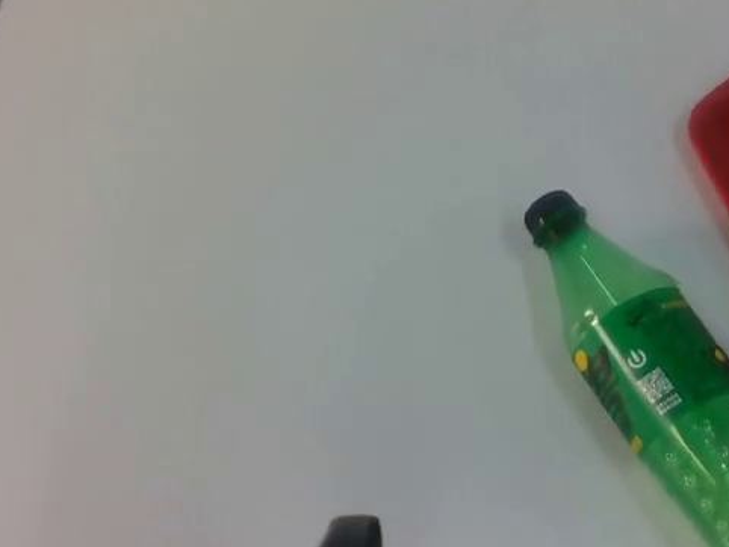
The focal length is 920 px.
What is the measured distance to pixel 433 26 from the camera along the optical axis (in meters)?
0.62

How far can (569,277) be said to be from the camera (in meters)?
0.46

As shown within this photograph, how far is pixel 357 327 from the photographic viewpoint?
0.50 m

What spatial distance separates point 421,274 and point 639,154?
152mm

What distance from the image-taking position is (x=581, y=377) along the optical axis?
467 mm

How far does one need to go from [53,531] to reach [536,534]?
0.23 metres

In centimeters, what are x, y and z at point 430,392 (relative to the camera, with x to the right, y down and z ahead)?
(3.4, 6.1, 47.0)

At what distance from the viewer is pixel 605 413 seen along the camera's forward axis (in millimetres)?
454

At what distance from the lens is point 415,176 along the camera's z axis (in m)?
0.55

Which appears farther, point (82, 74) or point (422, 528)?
point (82, 74)

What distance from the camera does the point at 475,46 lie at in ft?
2.00

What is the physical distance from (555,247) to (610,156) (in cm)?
9.7

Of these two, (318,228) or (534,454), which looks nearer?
(534,454)

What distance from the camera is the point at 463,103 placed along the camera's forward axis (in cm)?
58.2

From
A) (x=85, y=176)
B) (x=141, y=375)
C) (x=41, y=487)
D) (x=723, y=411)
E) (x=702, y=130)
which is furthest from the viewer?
(x=85, y=176)

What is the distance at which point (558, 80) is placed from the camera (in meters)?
0.59

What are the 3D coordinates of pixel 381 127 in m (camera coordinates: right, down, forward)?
(0.011, -0.090, 0.577)

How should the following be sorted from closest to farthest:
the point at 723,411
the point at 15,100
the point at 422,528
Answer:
the point at 723,411, the point at 422,528, the point at 15,100

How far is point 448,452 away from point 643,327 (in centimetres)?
11.2

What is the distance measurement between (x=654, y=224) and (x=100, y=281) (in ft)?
1.02

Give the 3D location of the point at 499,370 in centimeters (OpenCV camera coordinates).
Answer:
(7.0, 5.0, 47.3)

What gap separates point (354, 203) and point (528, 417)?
0.550 feet

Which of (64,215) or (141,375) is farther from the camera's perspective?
(64,215)
